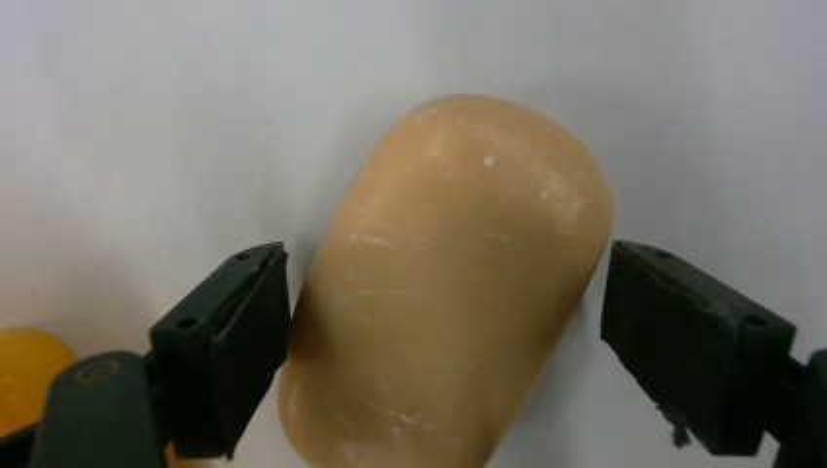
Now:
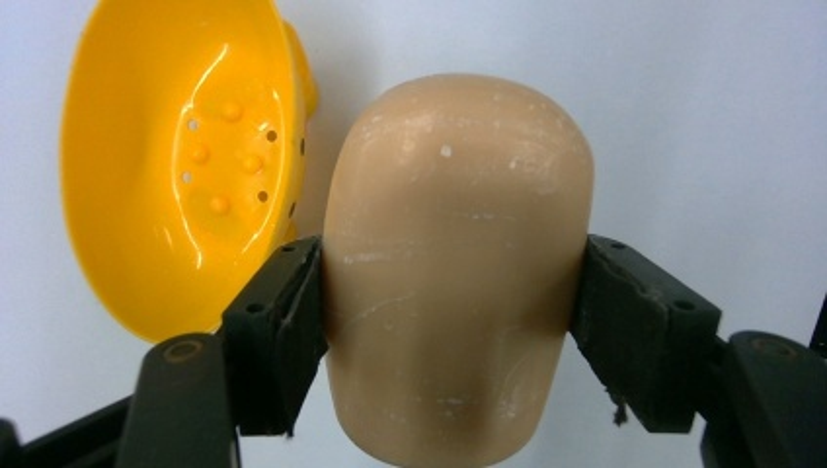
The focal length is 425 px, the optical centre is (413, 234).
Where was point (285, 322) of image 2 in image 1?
on the gripper
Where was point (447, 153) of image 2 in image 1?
moved
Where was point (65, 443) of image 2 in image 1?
on the gripper
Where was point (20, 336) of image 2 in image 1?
out of view
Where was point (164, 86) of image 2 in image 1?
out of view
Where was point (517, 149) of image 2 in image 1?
moved
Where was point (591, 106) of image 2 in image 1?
hidden
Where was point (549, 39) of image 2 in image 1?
[360, 138]
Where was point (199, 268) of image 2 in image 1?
out of view
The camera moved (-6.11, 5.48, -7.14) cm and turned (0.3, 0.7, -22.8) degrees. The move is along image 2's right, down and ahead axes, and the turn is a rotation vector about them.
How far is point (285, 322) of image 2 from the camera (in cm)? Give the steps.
Match in image 1: it moves with the camera, so can't triangulate
Depth by eye ≈ 7.1 cm
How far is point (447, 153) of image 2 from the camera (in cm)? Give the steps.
Match in image 1: it moved, so can't triangulate
Depth by eye ≈ 7.5 cm
